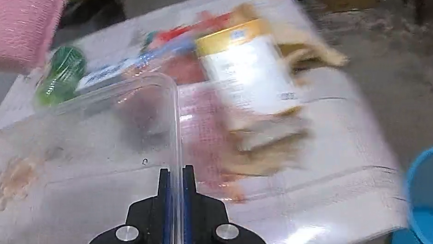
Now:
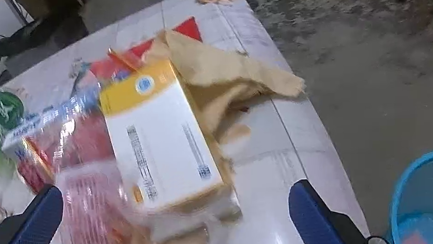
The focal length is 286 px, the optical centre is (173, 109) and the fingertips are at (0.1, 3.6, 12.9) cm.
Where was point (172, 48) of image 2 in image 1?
[252, 16]
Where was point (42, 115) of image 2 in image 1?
[120, 63]
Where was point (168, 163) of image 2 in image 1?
[260, 88]
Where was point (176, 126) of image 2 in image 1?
[265, 64]
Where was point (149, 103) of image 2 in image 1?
[242, 47]
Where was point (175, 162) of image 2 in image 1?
[265, 88]
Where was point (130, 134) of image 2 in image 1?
[227, 68]
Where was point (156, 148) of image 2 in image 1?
[249, 78]
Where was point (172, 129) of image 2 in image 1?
[262, 66]
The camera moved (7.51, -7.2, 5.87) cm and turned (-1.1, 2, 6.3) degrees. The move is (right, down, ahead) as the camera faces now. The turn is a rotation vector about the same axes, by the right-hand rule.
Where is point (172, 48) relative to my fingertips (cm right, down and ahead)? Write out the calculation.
In image 1: (252, 16)
Lens distortion: too large to triangulate
Depth by eye ≈ 26.6 cm
Right of the camera = (x − centre x) × depth / focal length = (172 − 173) × 26.6 / 286 = -0.1 cm
Down from the camera = (y − centre y) × depth / focal length = (48 − 109) × 26.6 / 286 = -5.7 cm
Offset = (right, down, depth) − fingertips = (-0.1, -5.7, 26.6) − (0.1, 3.6, 12.9) = (-0.2, -9.3, 13.7) cm
Is that point where the fingertips would close? no
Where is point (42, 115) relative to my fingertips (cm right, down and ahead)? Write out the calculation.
In image 1: (120, 63)
Lens distortion: too large to triangulate
Depth by eye ≈ 33.5 cm
Right of the camera ≈ -16.5 cm
Down from the camera ≈ 0.8 cm
Offset = (right, down, depth) − fingertips = (-16.5, 0.8, 33.5) − (0.1, 3.6, 12.9) = (-16.6, -2.8, 20.6) cm
Is that point where the fingertips would close? no
